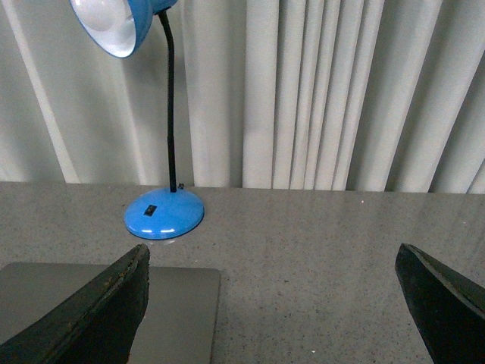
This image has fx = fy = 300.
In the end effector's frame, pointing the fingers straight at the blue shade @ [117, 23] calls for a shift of 16.0 cm to the left and 5.9 cm up.
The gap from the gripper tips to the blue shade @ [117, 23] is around 37.6 cm.
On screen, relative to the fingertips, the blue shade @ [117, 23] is higher.
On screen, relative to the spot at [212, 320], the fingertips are higher.
